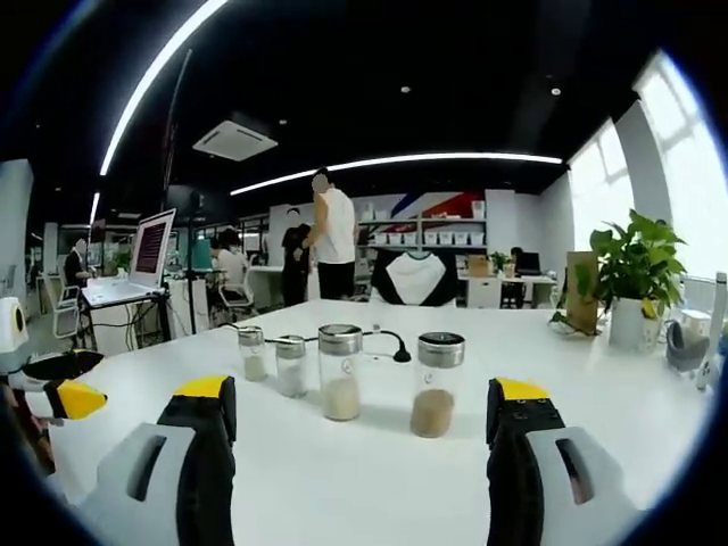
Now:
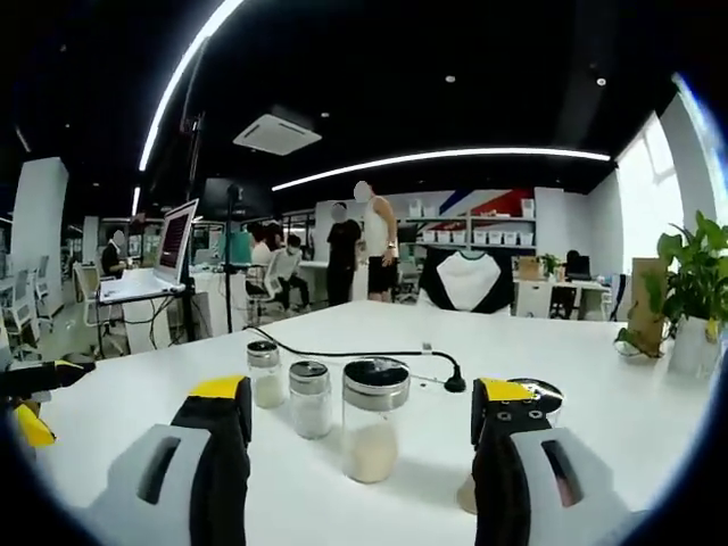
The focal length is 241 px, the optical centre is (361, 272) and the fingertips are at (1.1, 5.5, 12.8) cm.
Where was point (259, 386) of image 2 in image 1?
[247, 364]
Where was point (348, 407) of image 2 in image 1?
[322, 364]
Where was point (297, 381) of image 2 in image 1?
[281, 349]
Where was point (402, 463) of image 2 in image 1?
[364, 408]
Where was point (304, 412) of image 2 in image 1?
[287, 374]
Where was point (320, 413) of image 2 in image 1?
[299, 375]
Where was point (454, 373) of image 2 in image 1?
[400, 347]
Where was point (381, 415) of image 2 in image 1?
[347, 372]
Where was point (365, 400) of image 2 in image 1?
[335, 360]
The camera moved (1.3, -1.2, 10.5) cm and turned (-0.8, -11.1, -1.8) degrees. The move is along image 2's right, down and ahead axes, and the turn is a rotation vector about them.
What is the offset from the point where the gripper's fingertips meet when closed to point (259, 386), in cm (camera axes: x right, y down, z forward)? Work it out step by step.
Same point in image 1: (247, 364)
Lens distortion: too large to triangulate
Depth ~ 27.4 cm
Right of the camera ~ -13.5 cm
Down from the camera ~ 15.1 cm
Offset = (right, down, depth) - fingertips = (-13.5, 15.1, 27.4) - (1.1, 5.5, 12.8) = (-14.6, 9.6, 14.6) cm
Between the fingers? no
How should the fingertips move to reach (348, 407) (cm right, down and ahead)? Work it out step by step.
Same point in image 1: (322, 364)
Lens distortion: too large to triangulate
Depth ~ 16.5 cm
Right of the camera ~ -1.0 cm
Down from the camera ~ 10.4 cm
Offset = (right, down, depth) - fingertips = (-1.0, 10.4, 16.5) - (1.1, 5.5, 12.8) = (-2.1, 4.9, 3.7) cm
Between the fingers? no
